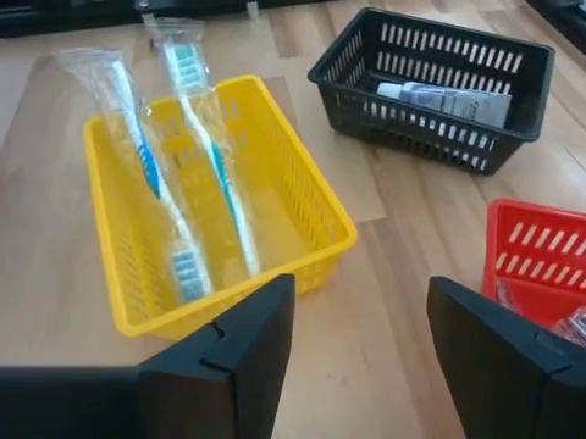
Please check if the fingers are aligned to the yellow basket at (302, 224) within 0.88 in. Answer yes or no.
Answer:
no
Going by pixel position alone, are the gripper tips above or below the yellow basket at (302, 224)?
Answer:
below
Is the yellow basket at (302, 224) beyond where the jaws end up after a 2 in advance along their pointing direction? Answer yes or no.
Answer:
yes
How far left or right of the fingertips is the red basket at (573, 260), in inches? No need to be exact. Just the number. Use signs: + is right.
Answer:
5
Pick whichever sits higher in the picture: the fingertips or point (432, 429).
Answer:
the fingertips
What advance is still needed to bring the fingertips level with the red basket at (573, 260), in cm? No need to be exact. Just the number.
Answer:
10
